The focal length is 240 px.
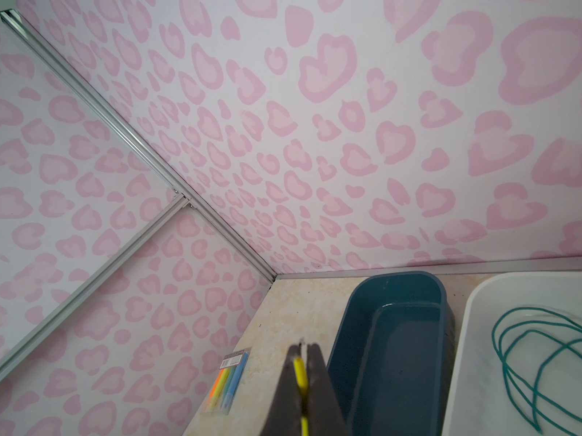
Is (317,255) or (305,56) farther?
(317,255)

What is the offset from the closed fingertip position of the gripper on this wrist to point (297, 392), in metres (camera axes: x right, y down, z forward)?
(-0.002, -0.005, -0.025)

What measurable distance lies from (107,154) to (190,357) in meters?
0.596

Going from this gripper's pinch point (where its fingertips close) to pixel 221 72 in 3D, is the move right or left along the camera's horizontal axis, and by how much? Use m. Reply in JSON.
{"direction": "left", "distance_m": 0.126}

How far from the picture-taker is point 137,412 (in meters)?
0.648

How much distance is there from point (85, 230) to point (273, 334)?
0.549m

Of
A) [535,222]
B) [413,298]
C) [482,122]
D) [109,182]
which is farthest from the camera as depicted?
[109,182]

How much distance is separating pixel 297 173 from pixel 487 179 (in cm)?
31.6

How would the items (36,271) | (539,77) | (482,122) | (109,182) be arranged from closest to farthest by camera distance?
(539,77), (482,122), (36,271), (109,182)

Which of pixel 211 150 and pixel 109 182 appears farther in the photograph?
pixel 109 182

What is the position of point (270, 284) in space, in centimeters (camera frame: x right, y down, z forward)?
(-7.6, 23.4, 92.0)

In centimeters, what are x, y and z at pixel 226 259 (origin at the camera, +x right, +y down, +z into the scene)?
(-21.9, 13.5, 84.7)

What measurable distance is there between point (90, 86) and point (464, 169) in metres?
0.904

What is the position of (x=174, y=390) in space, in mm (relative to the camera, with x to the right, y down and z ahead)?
(-327, 455, 701)

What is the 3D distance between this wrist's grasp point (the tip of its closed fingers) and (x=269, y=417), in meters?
0.034

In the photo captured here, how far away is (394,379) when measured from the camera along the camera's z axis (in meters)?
0.352

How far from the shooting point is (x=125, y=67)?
1.892 ft

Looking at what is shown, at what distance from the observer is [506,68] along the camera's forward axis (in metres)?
0.239

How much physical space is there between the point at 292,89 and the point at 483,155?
0.929 feet

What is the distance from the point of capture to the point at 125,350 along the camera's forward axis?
2.162ft

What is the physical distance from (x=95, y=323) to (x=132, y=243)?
198 millimetres

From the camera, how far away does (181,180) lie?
77.9 cm

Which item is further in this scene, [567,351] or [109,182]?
[109,182]

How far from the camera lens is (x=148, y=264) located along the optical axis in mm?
720

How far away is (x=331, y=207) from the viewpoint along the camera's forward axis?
515 mm

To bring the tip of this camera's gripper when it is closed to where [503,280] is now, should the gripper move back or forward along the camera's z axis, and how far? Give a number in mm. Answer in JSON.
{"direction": "forward", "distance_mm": 186}

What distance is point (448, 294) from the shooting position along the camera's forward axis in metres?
0.383
